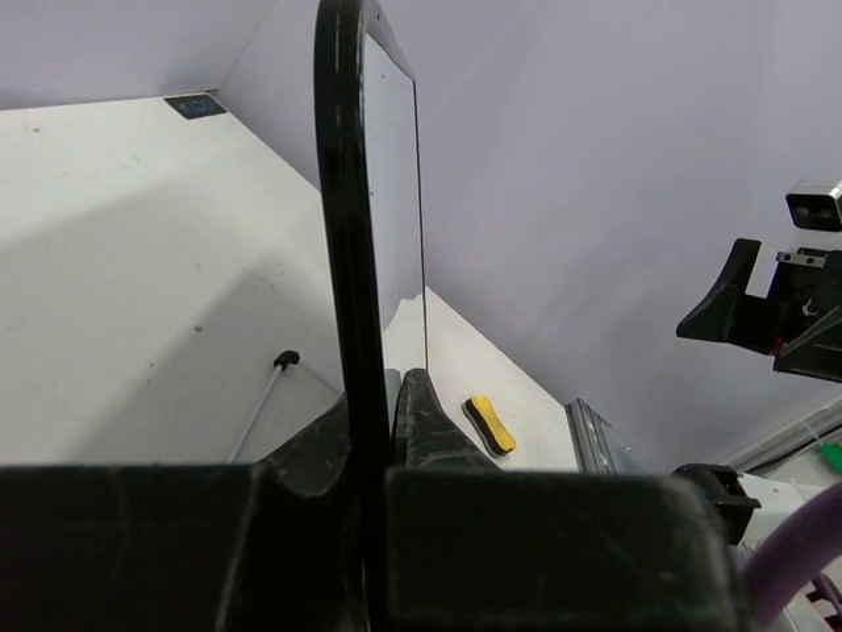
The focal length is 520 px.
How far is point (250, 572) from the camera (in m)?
0.041
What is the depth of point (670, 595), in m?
0.030
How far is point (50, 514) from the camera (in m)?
0.033
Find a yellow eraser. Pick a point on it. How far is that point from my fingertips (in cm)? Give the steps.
Where the fingertips would meet: at (392, 379), depth ~ 14.9 cm
Yellow eraser: at (478, 407), depth ~ 58.4 cm
Forward = object depth - fingertip depth = 58.4 - 14.9 = 43.5 cm
Right of the fingertips ~ 8.1 cm
Down from the fingertips ~ 8.1 cm
Total distance = sqrt(forward**2 + right**2 + down**2) = sqrt(43.5**2 + 8.1**2 + 8.1**2) = 45.0 cm
